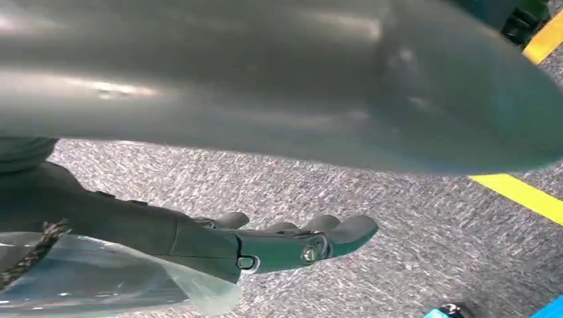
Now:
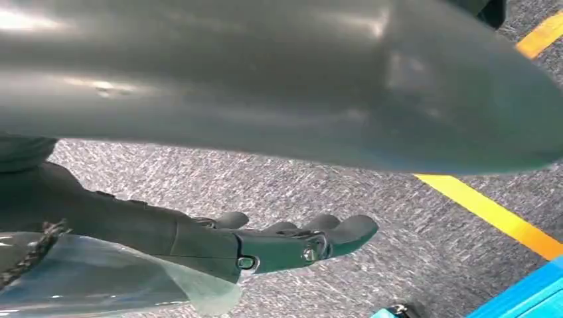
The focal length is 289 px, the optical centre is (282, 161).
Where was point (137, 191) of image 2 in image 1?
[168, 200]
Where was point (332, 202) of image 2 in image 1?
[367, 200]
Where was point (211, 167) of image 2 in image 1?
[239, 172]
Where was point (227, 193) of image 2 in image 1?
[258, 197]
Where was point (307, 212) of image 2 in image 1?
[342, 213]
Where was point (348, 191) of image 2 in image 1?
[383, 189]
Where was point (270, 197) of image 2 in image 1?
[303, 199]
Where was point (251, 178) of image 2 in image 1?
[281, 181]
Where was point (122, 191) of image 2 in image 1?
[152, 202]
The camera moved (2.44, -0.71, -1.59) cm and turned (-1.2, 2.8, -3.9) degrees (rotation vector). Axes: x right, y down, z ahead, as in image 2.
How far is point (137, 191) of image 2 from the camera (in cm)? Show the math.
In image 1: (168, 200)
Lens distortion: small
With the camera's turn undone = (168, 200) rotated by (1.2, -2.8, 3.9) degrees = (149, 186)
Parallax in x = 149 - 137 = 12 px
Pixels from centre = 149 - 282 = -133 px
Depth = (focal length * move right - pixels from centre * move ahead) / parallax = (289 * 2.44 - (-133) * (-1.59)) / 12 = (705.16 - 211.47) / 12 = 493.69 / 12 = 41.1 cm
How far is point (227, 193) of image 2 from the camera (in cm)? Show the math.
In image 1: (258, 197)
Lens distortion: small
With the camera's turn undone = (258, 197) rotated by (1.2, -2.8, 3.9) degrees = (242, 189)
Parallax in x = 242 - 227 = 15 px
Pixels from centre = 242 - 282 = -40 px
Depth = (focal length * move right - pixels from centre * move ahead) / parallax = (289 * 2.44 - (-40) * (-1.59)) / 15 = (705.16 - 63.6) / 15 = 641.56 / 15 = 42.8 cm
